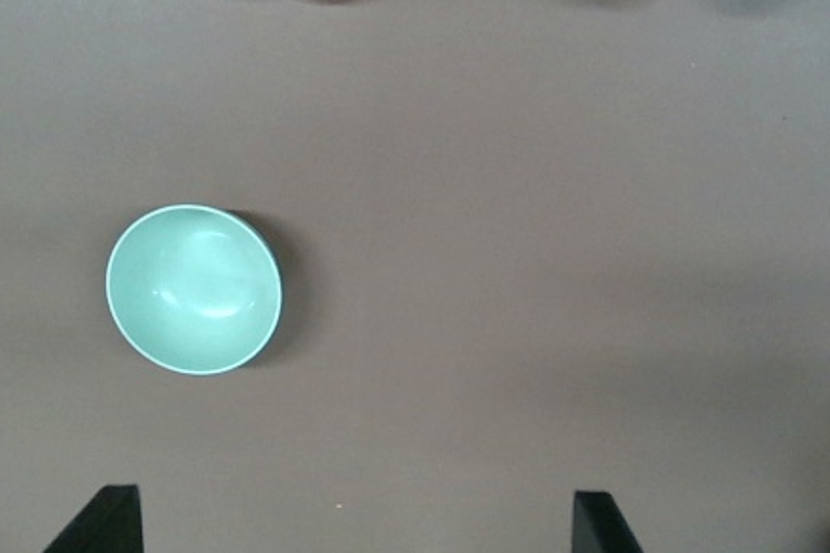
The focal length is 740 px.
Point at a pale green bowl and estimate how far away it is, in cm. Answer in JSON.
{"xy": [194, 288], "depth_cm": 60.9}
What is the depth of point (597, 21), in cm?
55.4
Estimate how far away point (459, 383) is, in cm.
62.3
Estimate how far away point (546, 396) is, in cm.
62.3
